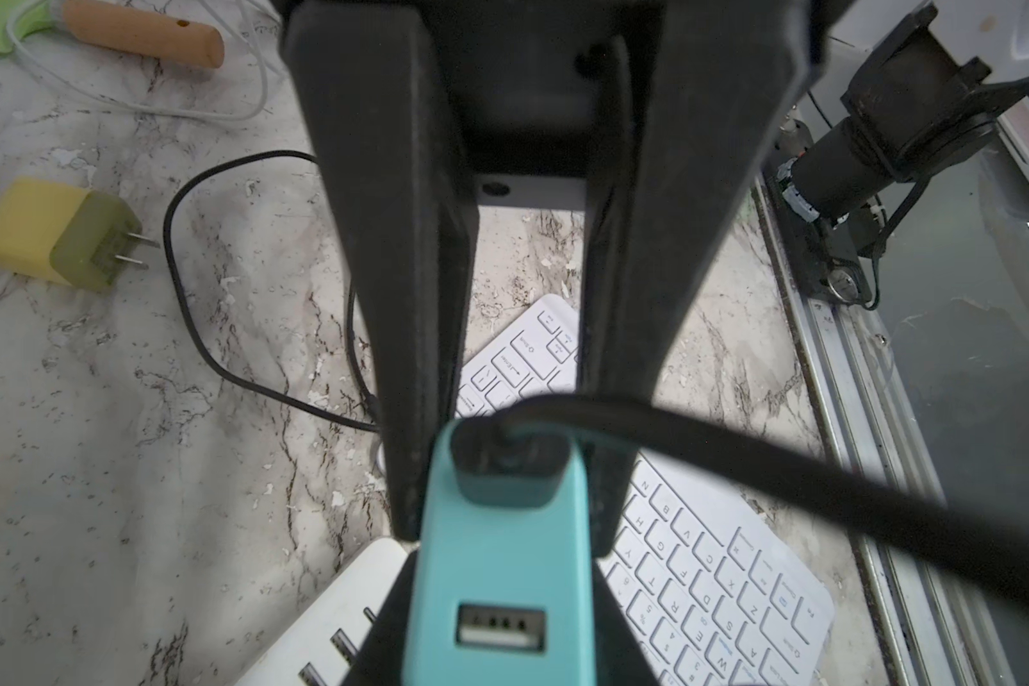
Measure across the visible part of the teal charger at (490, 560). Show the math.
Actual size ≈ 2.4 cm
Edges: (417, 560), (591, 560)
Size in the image = 591 - 417 = 174 px
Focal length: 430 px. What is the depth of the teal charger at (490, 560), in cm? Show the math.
Depth = focal length × actual size / size in the image = 430 × 2.4 / 174 = 5.9 cm
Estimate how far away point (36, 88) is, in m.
0.250
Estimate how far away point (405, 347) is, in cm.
6.6
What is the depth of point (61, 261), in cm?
19.5
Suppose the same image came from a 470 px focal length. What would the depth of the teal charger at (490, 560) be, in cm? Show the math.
Depth = focal length × actual size / size in the image = 470 × 2.4 / 174 = 6.5 cm
